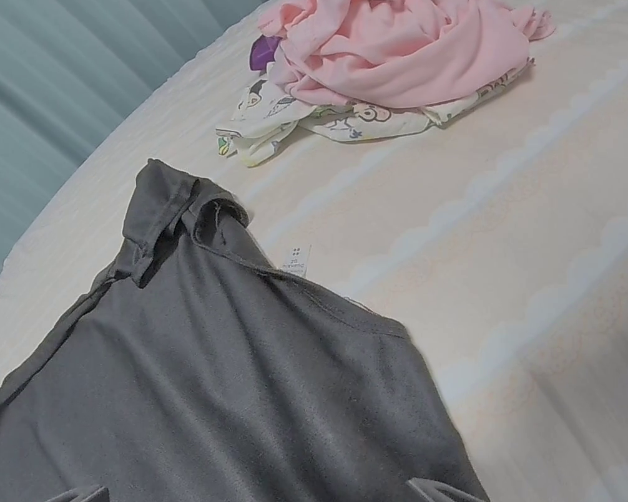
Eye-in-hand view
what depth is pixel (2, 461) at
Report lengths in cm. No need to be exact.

22 cm

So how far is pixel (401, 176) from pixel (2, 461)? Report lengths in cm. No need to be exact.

53 cm

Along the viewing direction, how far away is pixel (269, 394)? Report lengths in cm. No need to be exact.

16 cm

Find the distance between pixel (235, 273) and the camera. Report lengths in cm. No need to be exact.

22 cm

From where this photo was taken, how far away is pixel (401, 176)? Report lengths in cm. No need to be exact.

23 cm

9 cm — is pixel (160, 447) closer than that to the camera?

no

